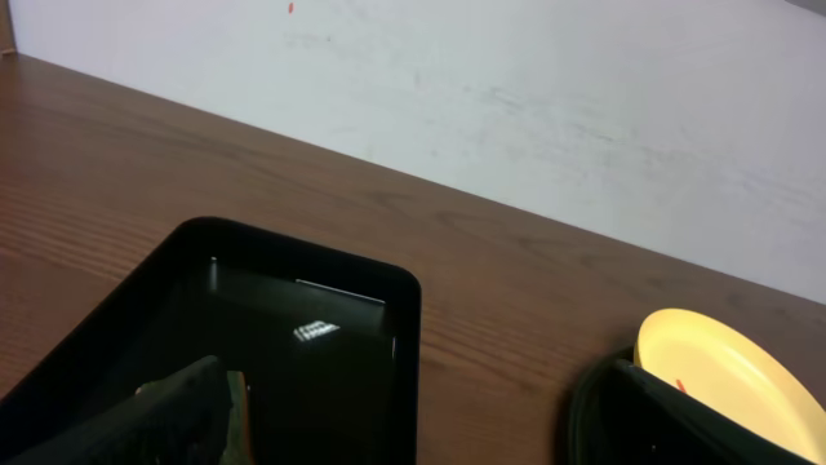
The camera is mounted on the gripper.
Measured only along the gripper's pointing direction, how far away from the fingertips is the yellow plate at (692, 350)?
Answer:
The yellow plate at (692, 350) is 0.230 m ahead.
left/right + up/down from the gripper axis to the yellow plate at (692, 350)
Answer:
The gripper should go 0.258 m to the right and 0.196 m down.
